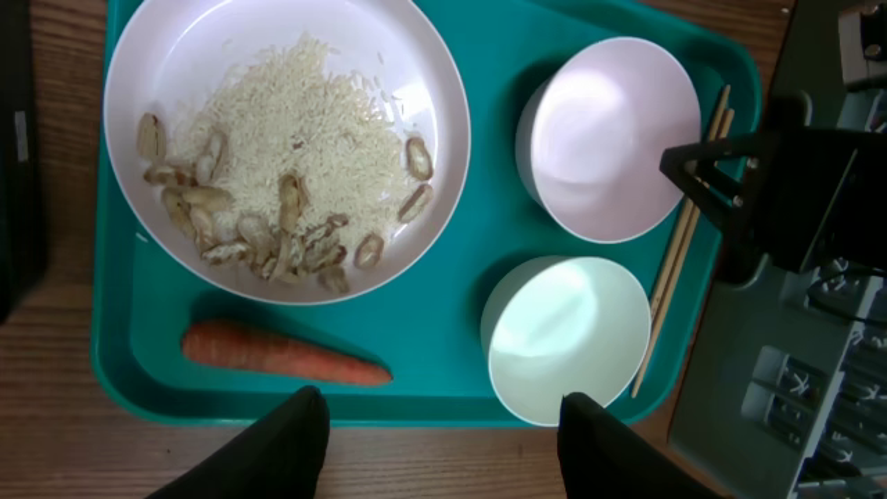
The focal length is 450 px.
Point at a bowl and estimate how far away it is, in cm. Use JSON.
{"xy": [611, 111], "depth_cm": 29.8}
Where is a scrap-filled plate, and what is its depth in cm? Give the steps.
Pixel: (229, 64)
Endpoints: (110, 152), (469, 152)
Size in pixels = 469 − 110 = 359 px
Actual size ≈ 18.4 cm
Depth = focal length × actual size ÷ size in pixels = 450 × 18.4 ÷ 359 = 23.1 cm
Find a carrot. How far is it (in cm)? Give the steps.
Pixel: (229, 345)
Endpoints: (184, 338), (378, 366)
Size in pixels = √((378 − 184)² + (366 − 338)²) = 196 px
Actual size ≈ 11.6 cm
Depth = focal length × actual size ÷ size in pixels = 450 × 11.6 ÷ 196 = 26.6 cm
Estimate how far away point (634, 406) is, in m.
0.375
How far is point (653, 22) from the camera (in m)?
0.289
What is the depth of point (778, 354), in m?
0.332
